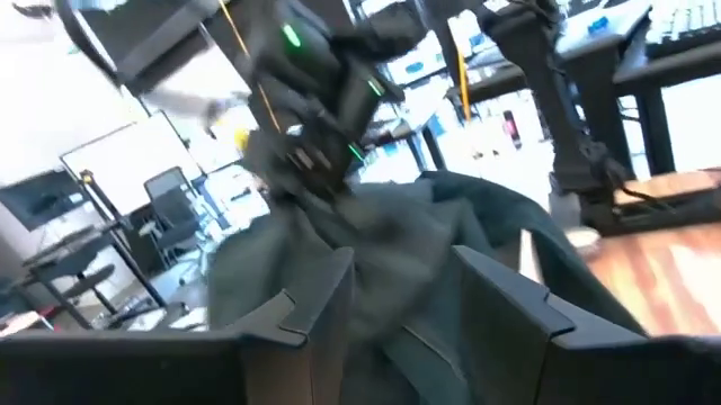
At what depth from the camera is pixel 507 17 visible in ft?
1.544

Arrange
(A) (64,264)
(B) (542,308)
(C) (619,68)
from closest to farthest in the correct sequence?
1. (B) (542,308)
2. (C) (619,68)
3. (A) (64,264)

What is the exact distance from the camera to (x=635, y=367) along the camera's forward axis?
4.1 centimetres

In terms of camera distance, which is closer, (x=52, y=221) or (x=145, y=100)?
(x=52, y=221)

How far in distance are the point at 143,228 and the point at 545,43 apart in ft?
14.017

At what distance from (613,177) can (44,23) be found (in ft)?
16.004

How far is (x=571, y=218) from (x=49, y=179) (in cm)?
346.2

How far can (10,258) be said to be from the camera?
281.8cm

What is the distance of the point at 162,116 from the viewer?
3.958m

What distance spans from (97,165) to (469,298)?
15.272 ft

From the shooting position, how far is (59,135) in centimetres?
367.1

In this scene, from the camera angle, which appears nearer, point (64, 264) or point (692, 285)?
point (692, 285)

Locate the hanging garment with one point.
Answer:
(383, 248)

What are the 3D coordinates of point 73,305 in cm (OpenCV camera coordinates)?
(-239.0, 81.7, 296.7)

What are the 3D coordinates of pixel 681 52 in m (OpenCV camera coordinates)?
(0.667, -0.325, 0.759)

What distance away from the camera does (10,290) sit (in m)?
2.665

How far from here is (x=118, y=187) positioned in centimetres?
385.8

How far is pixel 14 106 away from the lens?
337.7 centimetres
